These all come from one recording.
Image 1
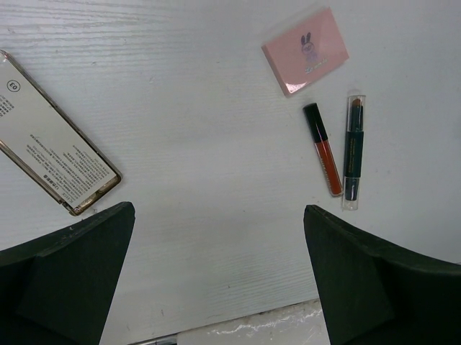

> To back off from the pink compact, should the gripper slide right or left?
left
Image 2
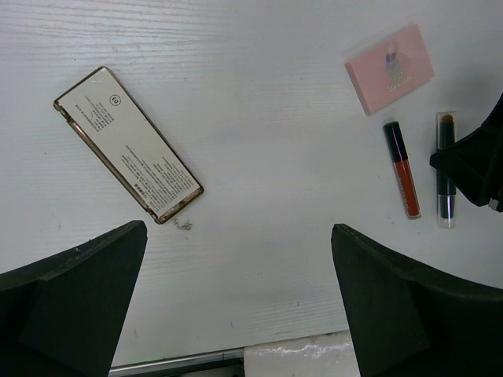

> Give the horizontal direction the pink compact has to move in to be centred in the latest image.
left
